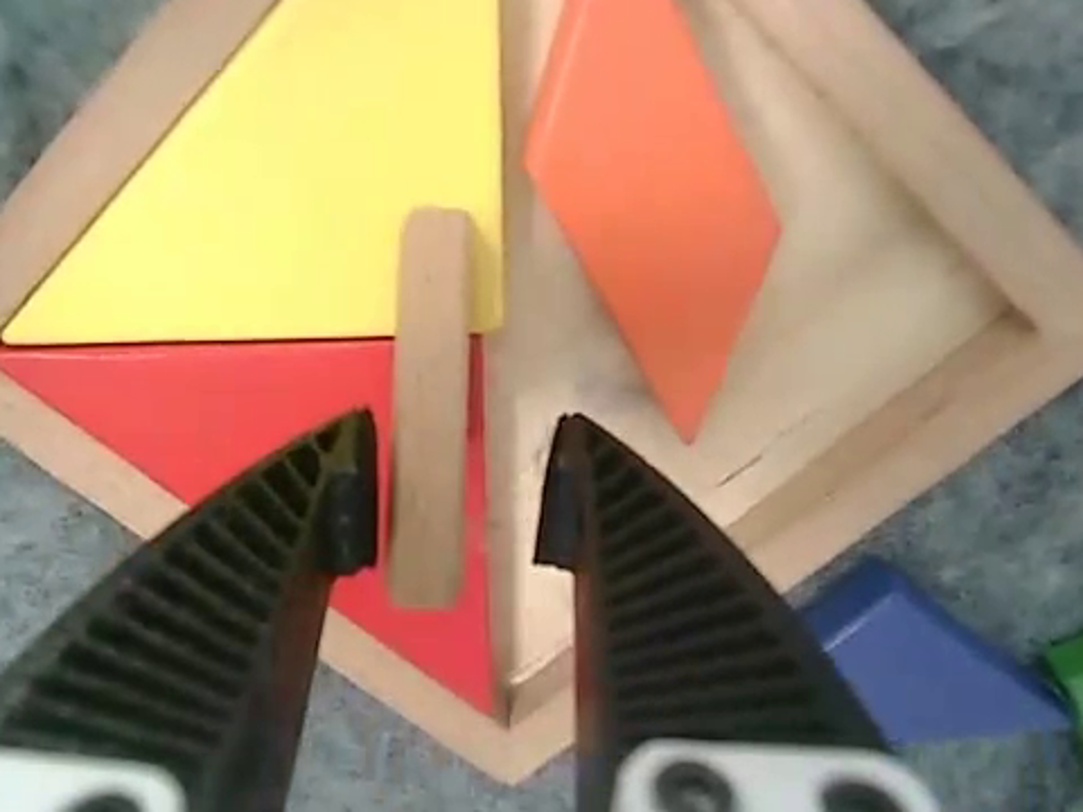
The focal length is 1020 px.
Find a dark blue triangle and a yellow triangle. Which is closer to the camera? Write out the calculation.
Dark blue triangle: at (930, 682), depth ≈ 17.1 cm
Yellow triangle: at (355, 111), depth ≈ 13.7 cm
Compare the depths: 13.7 < 17.1
Closer to the camera: yellow triangle
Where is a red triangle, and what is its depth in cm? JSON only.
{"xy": [190, 411], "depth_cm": 15.5}
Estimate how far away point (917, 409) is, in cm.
15.3
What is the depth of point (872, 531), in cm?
16.7
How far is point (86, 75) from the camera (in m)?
0.141
